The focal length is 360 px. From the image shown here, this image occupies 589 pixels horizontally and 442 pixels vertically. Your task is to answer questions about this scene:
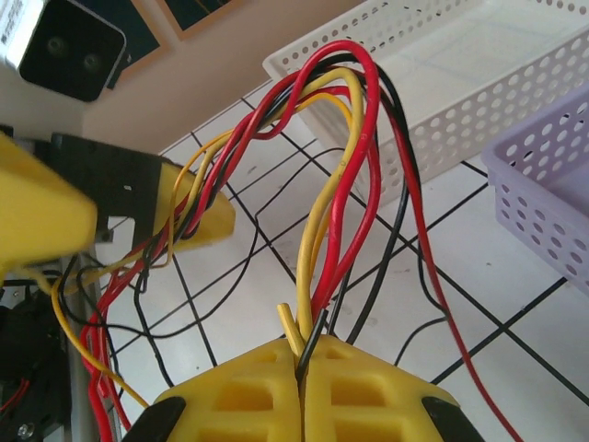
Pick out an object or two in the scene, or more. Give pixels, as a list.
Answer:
- cables [346, 157]

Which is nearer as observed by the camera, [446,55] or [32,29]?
[32,29]

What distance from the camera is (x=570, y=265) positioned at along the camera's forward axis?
9.35 inches

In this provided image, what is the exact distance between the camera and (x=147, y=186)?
0.220m

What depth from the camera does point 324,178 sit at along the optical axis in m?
0.412

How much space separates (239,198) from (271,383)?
1.268 ft

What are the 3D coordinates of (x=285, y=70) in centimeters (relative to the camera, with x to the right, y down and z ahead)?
(-1.1, -20.1, 47.3)

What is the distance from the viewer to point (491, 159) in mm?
241

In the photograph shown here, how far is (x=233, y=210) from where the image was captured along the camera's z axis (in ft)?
0.687

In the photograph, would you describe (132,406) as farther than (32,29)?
Yes

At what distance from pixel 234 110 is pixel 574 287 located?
1.639ft

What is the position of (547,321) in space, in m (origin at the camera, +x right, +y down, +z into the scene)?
(0.173, 0.066, 0.245)

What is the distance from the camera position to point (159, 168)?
219mm

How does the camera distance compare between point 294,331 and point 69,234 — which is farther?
point 69,234

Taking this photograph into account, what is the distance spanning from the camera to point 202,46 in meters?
0.600

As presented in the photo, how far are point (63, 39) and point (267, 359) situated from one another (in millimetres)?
174

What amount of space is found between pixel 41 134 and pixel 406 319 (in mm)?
265

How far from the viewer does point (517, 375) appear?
0.234m
